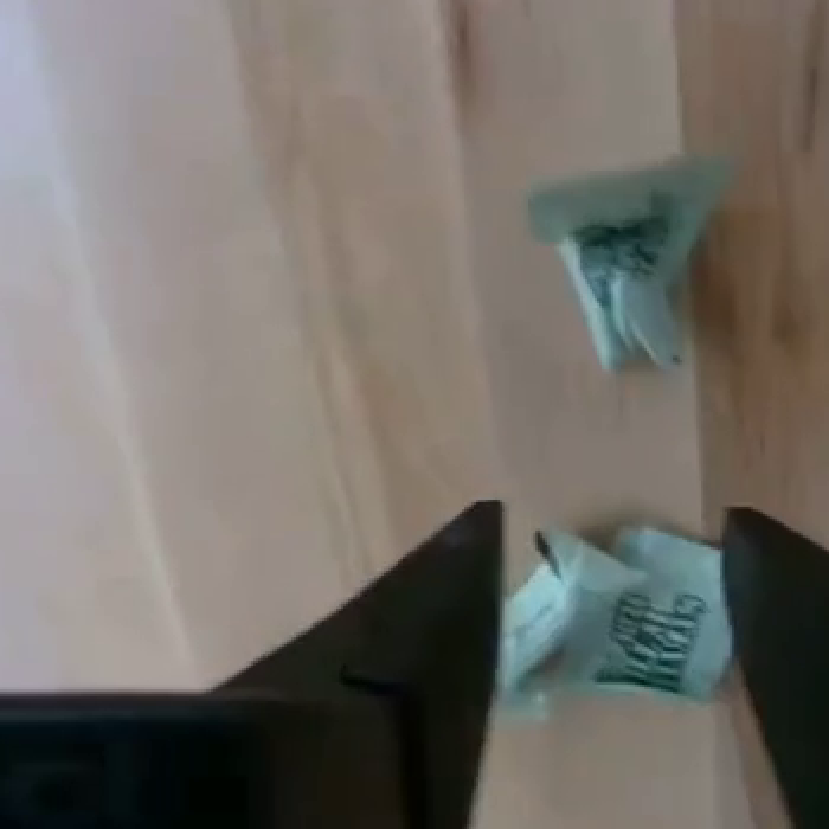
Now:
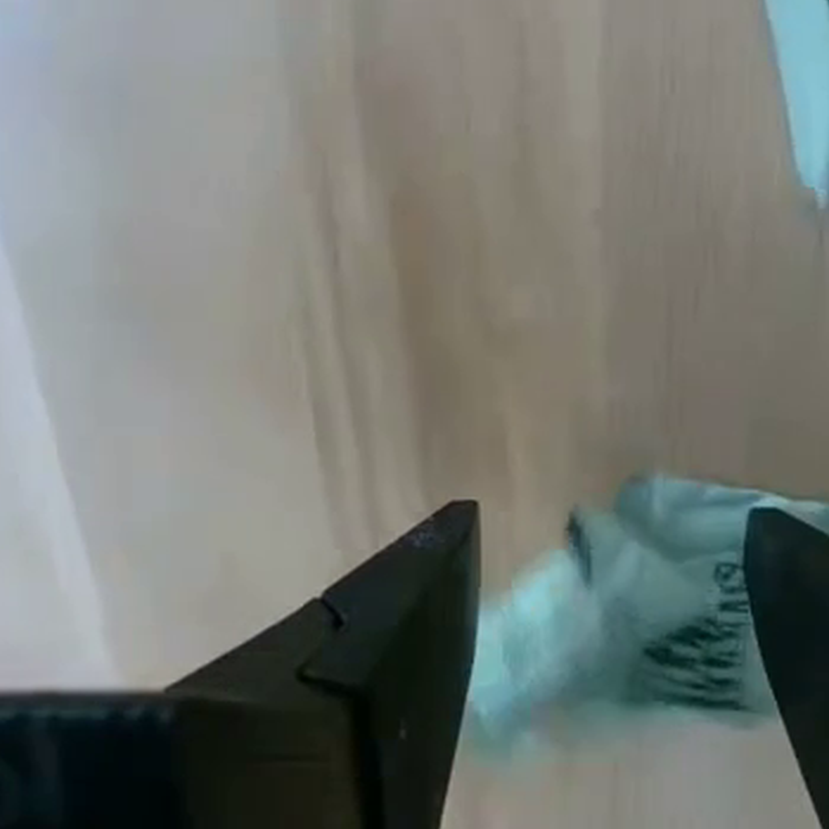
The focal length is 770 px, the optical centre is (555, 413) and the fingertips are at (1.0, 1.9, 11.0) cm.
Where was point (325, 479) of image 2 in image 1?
[334, 546]
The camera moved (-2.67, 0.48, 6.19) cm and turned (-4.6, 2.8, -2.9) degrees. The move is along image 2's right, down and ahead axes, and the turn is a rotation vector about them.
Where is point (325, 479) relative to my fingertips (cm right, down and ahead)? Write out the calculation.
In image 1: (334, 546)
Lens distortion: small
Without the rotation = (334, 546) rotated by (4.6, -2.8, 2.9) degrees = (290, 472)
Disparity in x = 290 - 325 = -35 px
Pixels from centre = 290 - 555 = -265 px
Depth = (focal length * move right - pixels from centre * move ahead) / disparity = (770 * (-2.67) - (-265) * 6.19) / (-35) = (-2055.9 - (-1640.35)) / (-35) = -415.55 / (-35) = 11.9 cm
Right of the camera = (x - centre x) * depth / focal length = (325 - 555) * 11.9 / 770 = -3.6 cm
Down from the camera = (y - centre y) * depth / focal length = (479 - 413) * 11.9 / 770 = 1.0 cm
From the fingertips = (right, down, depth) - fingertips = (-3.6, 1.0, 11.9) - (1.0, 1.9, 11.0) = (-4.6, -0.9, 0.9) cm
Between the fingers? maybe
